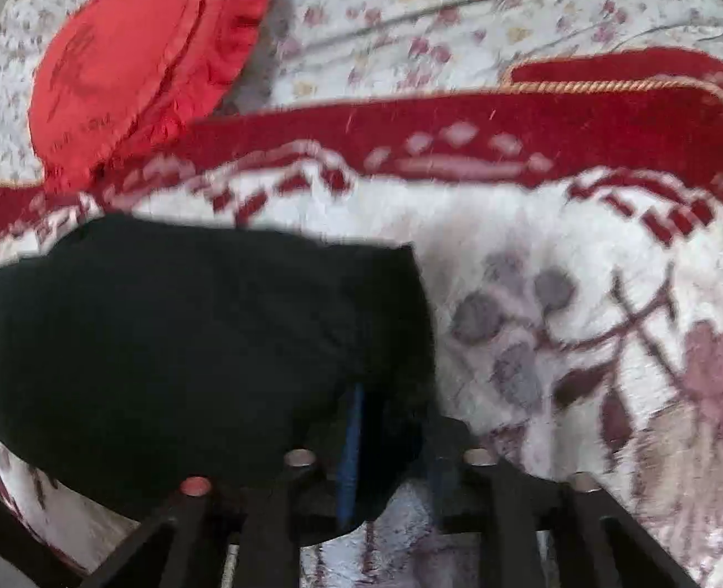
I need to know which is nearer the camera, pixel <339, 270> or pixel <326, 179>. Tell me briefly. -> pixel <339, 270>
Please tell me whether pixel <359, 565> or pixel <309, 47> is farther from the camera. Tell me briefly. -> The more distant is pixel <309, 47>.
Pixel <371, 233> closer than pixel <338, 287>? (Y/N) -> N.
